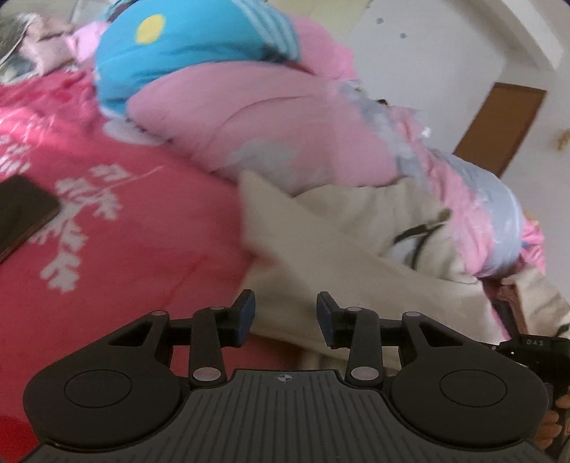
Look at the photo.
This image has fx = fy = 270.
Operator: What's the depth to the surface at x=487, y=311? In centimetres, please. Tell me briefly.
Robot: That's 40.1cm.
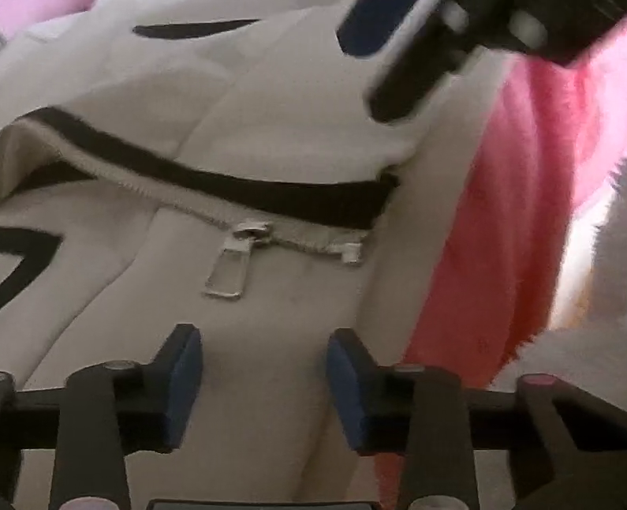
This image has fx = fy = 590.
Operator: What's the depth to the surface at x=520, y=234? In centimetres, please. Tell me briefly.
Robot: That's 24.4cm.
